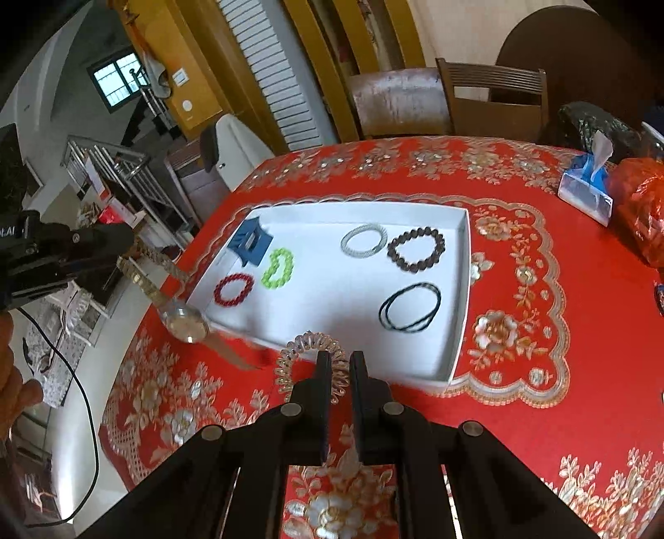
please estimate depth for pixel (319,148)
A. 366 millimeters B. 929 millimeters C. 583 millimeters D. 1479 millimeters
C
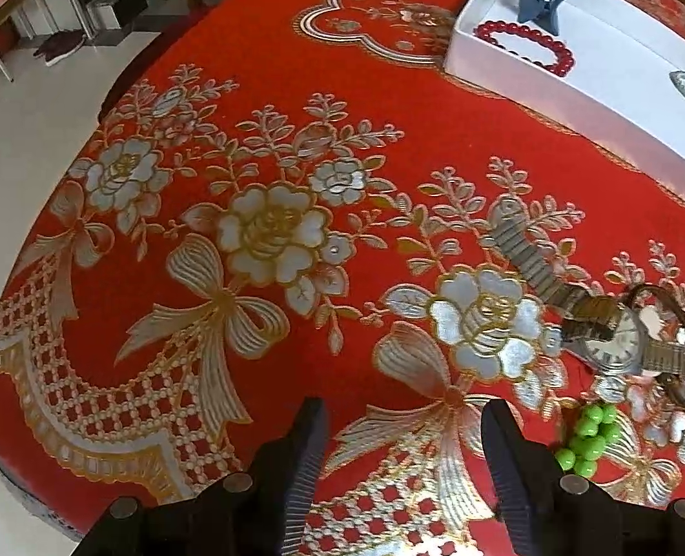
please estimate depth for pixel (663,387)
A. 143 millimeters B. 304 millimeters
A
